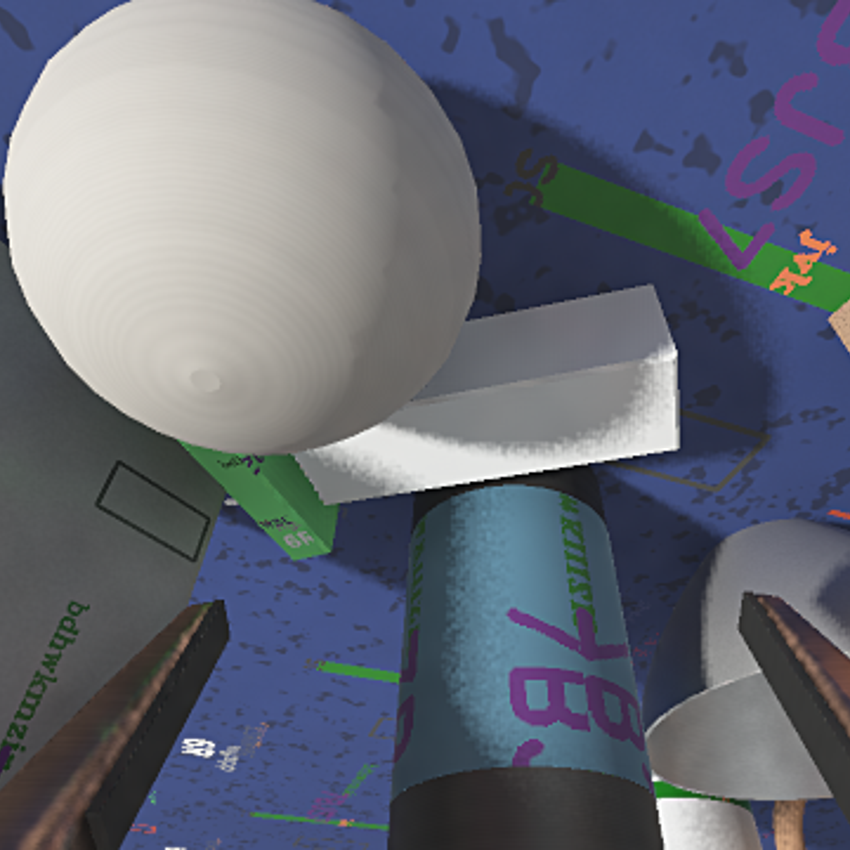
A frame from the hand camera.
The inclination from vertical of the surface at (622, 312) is 0 degrees.
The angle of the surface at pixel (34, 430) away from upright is 0 degrees.
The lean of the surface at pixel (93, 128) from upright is 40 degrees.
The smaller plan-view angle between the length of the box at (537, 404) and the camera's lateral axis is 17 degrees.
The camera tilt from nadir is 45 degrees.
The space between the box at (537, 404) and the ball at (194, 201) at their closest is 11 millimeters.
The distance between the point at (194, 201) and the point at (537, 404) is 70 millimeters.
